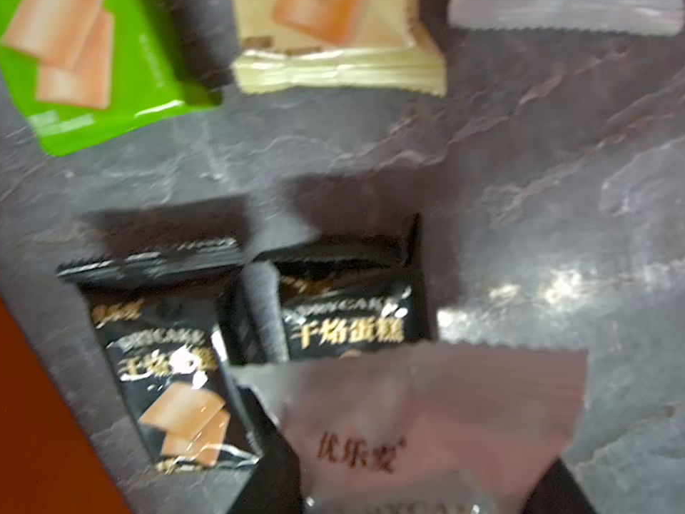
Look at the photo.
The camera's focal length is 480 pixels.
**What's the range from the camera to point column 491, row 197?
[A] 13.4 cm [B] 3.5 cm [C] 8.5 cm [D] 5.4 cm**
[A]

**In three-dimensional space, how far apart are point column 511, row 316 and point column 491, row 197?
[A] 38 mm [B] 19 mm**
[A]

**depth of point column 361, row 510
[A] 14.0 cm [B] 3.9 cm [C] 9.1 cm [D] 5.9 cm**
[C]

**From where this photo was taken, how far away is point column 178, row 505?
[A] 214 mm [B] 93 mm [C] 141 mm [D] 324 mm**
[A]

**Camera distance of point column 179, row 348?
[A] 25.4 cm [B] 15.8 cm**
[B]

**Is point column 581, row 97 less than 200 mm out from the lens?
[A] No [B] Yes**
[B]

